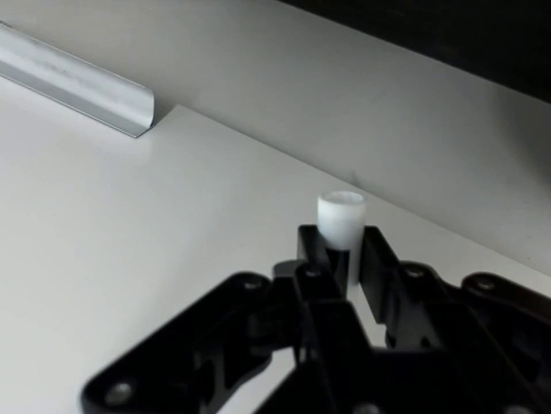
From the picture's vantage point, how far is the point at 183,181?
1.591 feet

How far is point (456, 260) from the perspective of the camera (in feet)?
1.63

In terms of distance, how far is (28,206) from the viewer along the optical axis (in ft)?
1.31

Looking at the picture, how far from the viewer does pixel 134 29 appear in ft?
2.74

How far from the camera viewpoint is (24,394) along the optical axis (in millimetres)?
275

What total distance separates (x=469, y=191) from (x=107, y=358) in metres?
0.56

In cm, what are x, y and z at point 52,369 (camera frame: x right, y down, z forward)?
(-15.7, 11.4, 29.2)

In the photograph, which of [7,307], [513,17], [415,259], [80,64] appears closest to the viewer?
[7,307]

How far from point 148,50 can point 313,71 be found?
33.7 centimetres

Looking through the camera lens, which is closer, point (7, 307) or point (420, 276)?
point (420, 276)

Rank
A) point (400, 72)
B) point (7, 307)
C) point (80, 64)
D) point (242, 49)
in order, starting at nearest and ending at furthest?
point (7, 307) → point (80, 64) → point (242, 49) → point (400, 72)

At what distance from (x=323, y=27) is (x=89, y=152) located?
0.90m

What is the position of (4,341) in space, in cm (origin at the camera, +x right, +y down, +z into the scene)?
(-19.6, 9.7, 29.8)

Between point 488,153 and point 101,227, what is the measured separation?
0.68 m

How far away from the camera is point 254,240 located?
0.44m

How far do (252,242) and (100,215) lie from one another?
0.15 m

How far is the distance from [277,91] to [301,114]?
8.6 cm

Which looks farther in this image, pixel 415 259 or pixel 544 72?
pixel 544 72

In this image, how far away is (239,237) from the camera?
0.44m

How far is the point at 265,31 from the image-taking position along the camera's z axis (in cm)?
103.1

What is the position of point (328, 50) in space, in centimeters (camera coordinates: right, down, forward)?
(12.6, -37.8, 102.6)

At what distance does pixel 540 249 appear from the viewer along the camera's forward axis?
58.1cm
